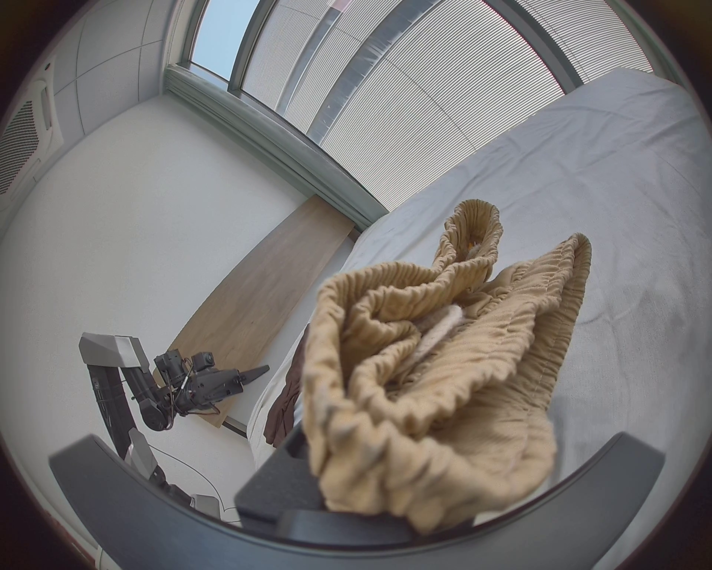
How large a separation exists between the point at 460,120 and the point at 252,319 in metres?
1.49

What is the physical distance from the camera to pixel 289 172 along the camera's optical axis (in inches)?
49.04

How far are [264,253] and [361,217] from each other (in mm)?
719

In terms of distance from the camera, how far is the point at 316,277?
3.742ft

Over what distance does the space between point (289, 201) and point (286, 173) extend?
0.748 feet

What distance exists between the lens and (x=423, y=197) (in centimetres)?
87.6

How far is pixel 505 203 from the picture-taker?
1.139 ft

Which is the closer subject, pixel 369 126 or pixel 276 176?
pixel 369 126

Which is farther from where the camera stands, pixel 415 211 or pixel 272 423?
pixel 415 211

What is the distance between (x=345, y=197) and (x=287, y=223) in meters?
0.44

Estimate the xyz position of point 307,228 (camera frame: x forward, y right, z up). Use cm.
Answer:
(122.2, -31.1, 37.2)

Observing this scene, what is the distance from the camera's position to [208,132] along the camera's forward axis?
1052mm

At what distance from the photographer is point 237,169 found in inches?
44.37

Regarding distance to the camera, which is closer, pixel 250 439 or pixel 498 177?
pixel 498 177

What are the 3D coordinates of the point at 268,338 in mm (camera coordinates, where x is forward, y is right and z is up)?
(894, -432, -264)

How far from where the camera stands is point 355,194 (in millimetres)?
1227

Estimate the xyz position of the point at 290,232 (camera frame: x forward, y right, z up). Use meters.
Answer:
(1.146, -0.407, 0.332)

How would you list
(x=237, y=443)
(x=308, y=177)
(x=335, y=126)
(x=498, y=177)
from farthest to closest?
1. (x=308, y=177)
2. (x=335, y=126)
3. (x=237, y=443)
4. (x=498, y=177)

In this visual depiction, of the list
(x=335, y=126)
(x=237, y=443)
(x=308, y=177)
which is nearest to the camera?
(x=237, y=443)

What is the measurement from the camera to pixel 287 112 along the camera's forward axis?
1043mm

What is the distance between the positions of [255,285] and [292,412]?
709 millimetres

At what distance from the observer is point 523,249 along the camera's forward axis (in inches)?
9.79

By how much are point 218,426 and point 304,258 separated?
0.99 metres
